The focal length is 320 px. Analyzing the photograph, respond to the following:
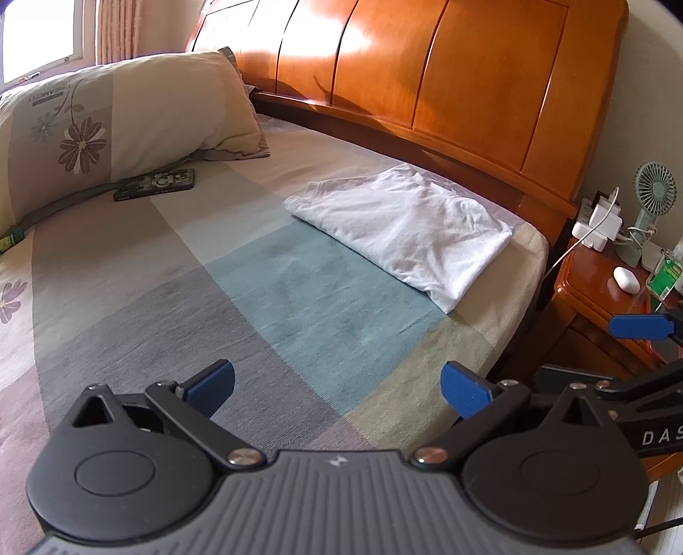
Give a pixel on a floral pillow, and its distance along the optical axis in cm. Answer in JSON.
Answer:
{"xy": [120, 124], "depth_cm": 44.0}

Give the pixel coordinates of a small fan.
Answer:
[653, 201]

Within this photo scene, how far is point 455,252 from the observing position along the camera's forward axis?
397mm

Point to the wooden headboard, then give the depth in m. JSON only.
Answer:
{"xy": [448, 73], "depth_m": 0.513}

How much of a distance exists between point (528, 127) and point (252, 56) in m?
0.94

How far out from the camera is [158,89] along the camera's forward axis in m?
0.47

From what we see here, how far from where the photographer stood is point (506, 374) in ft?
1.69

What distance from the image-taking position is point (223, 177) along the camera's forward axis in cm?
54.2

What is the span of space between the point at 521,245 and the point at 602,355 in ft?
0.75

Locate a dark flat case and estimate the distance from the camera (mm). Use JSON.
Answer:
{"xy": [156, 185], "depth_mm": 498}

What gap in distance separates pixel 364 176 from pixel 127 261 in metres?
0.42

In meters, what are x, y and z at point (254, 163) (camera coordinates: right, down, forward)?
(-0.169, -0.253, 0.595)

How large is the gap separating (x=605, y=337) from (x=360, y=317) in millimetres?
381

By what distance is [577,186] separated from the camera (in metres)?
0.43

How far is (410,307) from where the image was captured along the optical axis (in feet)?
1.10

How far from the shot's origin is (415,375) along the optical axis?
27.9 centimetres

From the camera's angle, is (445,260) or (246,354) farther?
(445,260)

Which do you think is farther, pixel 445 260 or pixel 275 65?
pixel 275 65

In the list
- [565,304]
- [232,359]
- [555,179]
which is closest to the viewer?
[232,359]

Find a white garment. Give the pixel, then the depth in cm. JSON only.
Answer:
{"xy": [406, 229], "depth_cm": 40.6}

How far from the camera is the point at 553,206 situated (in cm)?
46.8

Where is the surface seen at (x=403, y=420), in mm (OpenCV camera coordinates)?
(55, 111, 249)
